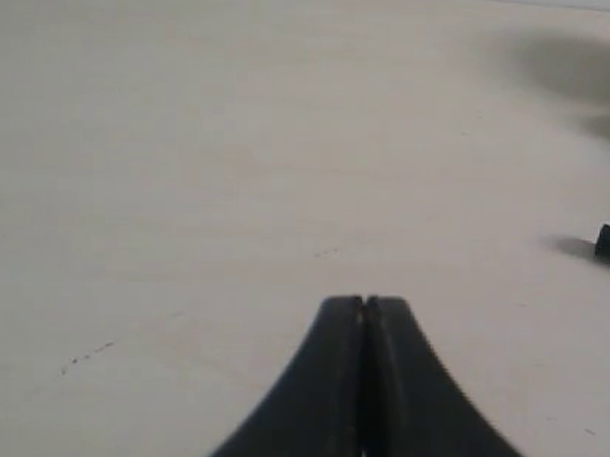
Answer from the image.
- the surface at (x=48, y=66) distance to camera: 51.3 centimetres.
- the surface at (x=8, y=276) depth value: 36.4 centimetres.
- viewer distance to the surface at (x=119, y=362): 32.9 centimetres.
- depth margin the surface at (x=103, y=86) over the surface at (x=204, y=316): 14.7 centimetres.
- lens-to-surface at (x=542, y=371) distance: 33.1 centimetres.
